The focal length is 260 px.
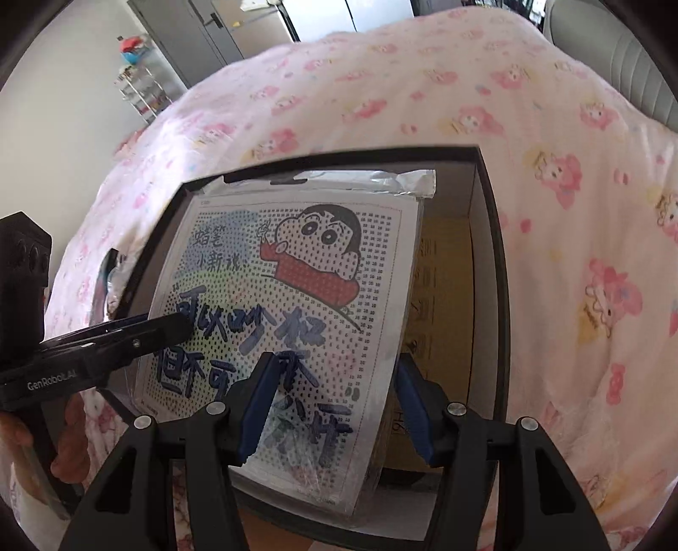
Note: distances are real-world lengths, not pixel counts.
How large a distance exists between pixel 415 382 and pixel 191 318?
133mm

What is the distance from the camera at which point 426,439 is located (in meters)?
0.07

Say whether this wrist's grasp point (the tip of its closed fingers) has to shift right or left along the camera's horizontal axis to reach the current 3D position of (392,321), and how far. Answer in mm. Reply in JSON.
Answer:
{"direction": "right", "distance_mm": 25}

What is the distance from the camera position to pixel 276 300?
134 millimetres

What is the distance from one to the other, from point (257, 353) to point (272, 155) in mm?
338

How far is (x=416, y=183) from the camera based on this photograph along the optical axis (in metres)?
0.14

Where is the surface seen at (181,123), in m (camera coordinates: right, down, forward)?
(-0.414, -0.444, 0.506)

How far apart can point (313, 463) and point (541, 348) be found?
0.18 meters

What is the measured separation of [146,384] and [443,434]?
0.19 meters

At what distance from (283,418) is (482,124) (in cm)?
39.1

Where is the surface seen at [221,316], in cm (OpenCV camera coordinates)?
(-6.6, 1.6, 14.0)

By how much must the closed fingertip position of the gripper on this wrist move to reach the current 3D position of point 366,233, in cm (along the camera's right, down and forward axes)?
(1.5, -6.5, 0.3)

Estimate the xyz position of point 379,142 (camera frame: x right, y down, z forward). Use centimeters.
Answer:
(5.8, -19.2, 30.0)

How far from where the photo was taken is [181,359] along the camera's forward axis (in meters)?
0.14

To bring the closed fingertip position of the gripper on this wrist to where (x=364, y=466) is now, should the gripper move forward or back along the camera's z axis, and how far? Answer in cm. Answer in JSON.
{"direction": "back", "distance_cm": 3.3}

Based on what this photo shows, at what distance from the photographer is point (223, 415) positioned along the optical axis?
69 millimetres

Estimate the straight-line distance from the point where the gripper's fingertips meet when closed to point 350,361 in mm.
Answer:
17

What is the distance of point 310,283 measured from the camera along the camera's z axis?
0.431ft

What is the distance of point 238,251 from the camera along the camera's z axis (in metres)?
0.15

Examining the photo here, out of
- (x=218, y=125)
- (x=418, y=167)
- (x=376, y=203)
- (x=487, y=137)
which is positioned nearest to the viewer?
(x=376, y=203)

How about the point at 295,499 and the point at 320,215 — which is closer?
the point at 295,499

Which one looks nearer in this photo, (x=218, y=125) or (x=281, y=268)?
(x=281, y=268)

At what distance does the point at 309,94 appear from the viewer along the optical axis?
0.43 meters

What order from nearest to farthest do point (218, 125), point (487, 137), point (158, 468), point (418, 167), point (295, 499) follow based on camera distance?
point (158, 468) → point (295, 499) → point (418, 167) → point (487, 137) → point (218, 125)

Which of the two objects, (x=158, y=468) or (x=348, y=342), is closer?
(x=158, y=468)

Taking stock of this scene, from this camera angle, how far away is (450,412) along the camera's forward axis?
0.07 meters

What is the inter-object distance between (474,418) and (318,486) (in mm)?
81
